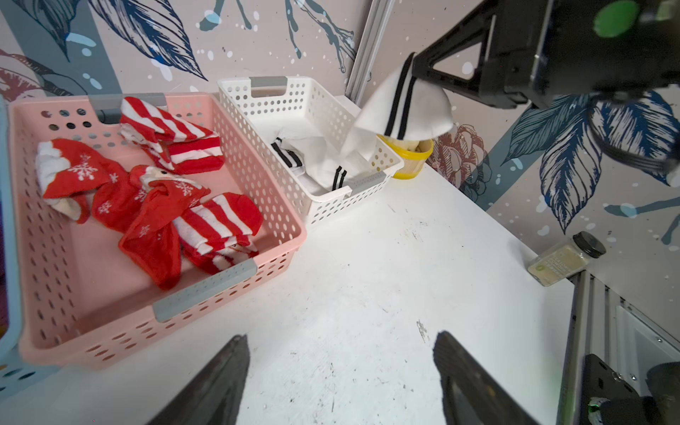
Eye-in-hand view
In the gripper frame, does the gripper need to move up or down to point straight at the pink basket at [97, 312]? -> down
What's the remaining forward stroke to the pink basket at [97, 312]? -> 10.1 cm
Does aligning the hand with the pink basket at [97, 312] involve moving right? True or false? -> false
